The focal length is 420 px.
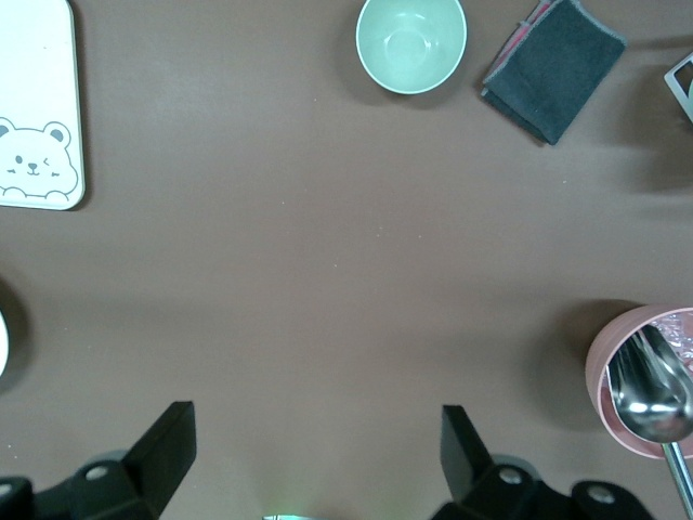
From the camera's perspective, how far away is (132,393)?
0.606 metres

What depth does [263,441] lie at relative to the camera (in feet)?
2.020

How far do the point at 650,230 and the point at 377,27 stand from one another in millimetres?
426

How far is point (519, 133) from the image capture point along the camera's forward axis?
1.692 feet

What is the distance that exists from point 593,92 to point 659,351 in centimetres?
32.9

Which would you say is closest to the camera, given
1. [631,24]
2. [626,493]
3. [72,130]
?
[626,493]

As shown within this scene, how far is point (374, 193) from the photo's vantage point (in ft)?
1.759

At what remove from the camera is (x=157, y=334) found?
58.5cm

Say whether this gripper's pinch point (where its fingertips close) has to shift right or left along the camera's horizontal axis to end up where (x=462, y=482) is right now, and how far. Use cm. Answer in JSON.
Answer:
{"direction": "right", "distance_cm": 4.3}

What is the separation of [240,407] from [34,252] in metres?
0.355

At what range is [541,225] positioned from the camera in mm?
538

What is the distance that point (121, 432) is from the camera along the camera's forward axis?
0.620 m

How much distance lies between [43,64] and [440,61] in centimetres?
48.3

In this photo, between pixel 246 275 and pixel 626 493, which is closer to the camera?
pixel 626 493

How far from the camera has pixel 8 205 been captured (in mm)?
551

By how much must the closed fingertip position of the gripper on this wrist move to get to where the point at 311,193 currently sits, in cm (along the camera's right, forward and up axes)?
(-3.8, 37.5, 14.7)

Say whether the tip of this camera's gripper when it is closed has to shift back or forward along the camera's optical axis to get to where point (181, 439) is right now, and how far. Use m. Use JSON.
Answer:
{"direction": "back", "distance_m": 0.026}

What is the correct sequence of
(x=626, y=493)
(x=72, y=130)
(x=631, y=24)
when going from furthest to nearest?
(x=72, y=130)
(x=631, y=24)
(x=626, y=493)

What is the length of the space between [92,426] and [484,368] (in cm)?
58.1

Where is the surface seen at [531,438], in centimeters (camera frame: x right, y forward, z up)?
(26.3, 60.1, -25.5)

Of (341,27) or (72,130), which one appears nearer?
(341,27)

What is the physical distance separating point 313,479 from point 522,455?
12.22 inches

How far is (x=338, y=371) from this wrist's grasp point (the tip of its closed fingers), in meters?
0.435

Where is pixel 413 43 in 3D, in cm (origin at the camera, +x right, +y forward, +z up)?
(7.5, 48.7, 25.4)

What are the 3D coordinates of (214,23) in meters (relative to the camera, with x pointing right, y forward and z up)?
(-0.161, 0.499, 0.286)

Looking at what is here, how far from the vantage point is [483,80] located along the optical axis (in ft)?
1.591

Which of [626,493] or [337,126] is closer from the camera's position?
[626,493]
